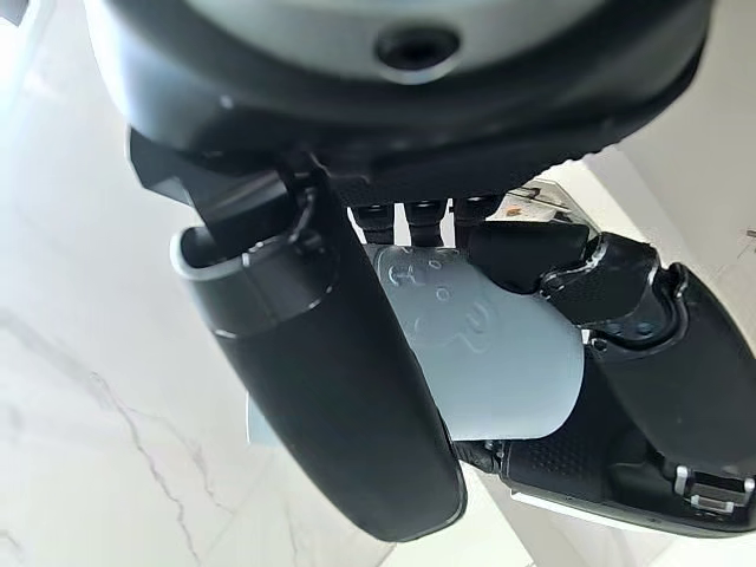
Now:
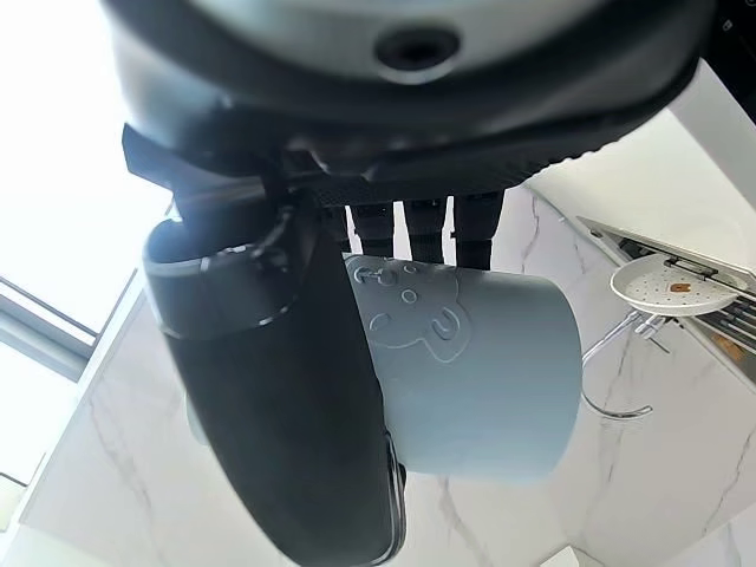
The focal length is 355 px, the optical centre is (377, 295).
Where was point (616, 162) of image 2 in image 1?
hidden
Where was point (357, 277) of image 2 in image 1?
moved
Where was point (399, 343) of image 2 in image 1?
moved
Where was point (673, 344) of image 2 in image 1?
hidden
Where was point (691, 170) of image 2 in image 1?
hidden
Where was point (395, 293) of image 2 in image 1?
moved
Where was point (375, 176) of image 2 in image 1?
on the gripper
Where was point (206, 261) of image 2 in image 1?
moved
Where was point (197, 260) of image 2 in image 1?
moved
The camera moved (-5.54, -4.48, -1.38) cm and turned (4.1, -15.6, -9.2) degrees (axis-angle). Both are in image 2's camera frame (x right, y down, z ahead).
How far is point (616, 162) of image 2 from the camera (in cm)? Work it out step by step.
Same point in image 1: hidden, so can't triangulate
Depth ≈ 39.3 cm
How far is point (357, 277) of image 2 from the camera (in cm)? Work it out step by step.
Same point in image 1: it moved, so can't triangulate
Depth ≈ 10.8 cm
